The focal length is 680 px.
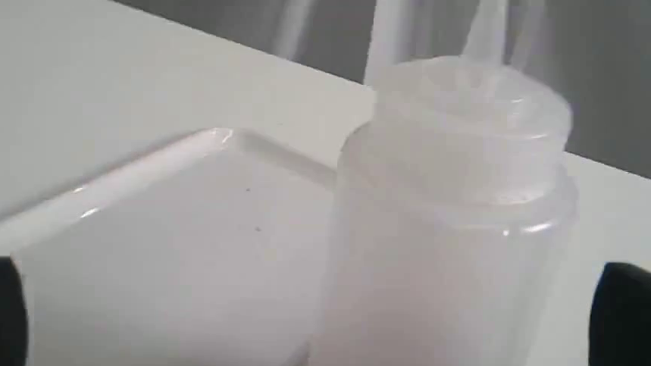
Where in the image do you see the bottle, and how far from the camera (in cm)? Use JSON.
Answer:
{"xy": [445, 249], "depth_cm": 18.4}

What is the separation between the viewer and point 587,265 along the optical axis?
43.9 cm

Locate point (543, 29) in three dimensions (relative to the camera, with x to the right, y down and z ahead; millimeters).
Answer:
(334, -236, 1049)

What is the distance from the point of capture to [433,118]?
0.18m

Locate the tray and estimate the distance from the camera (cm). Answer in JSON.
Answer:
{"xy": [158, 273], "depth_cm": 35.5}

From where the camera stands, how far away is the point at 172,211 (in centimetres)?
40.9

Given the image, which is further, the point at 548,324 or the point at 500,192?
the point at 548,324

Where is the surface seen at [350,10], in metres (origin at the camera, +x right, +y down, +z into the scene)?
(0.045, -0.312, 1.225)

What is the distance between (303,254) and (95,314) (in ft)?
0.41

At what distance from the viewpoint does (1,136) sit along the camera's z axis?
0.43 metres

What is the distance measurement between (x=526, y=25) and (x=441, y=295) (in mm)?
948

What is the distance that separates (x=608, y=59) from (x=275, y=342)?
0.85m

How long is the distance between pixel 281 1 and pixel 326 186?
0.91 m

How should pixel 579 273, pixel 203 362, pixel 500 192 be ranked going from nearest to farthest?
pixel 500 192 → pixel 203 362 → pixel 579 273

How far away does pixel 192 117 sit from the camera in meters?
0.52

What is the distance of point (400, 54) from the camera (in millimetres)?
1196

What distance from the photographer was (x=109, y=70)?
1.839ft

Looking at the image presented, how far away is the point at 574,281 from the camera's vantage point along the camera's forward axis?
42.2 centimetres

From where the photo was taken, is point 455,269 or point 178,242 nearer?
point 455,269
